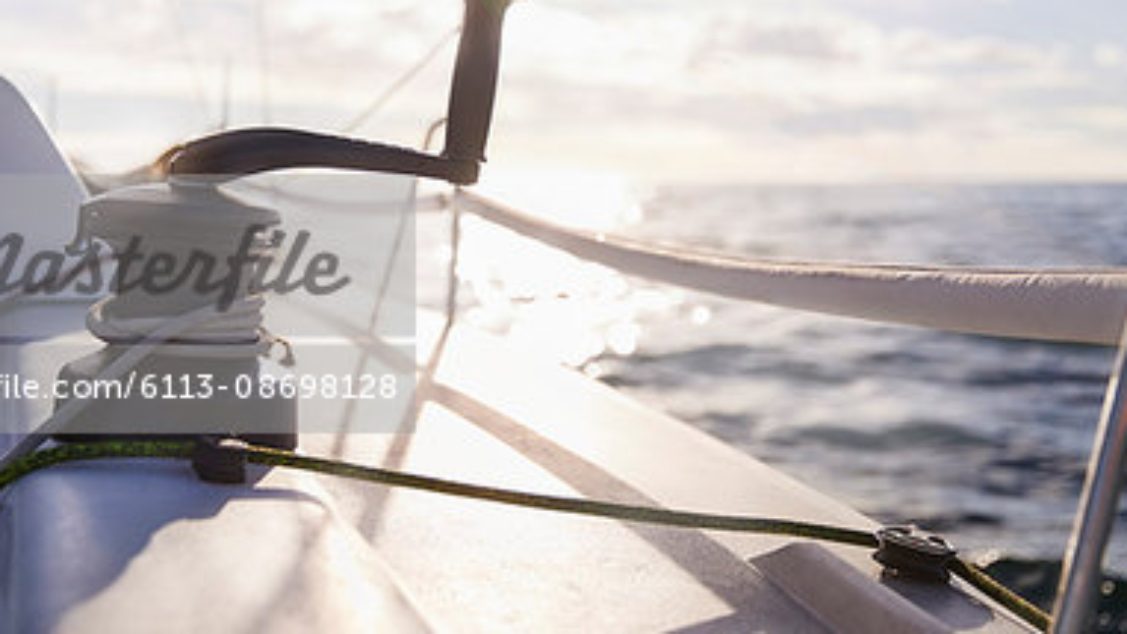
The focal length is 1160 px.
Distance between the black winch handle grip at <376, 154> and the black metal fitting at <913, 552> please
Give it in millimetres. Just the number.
499

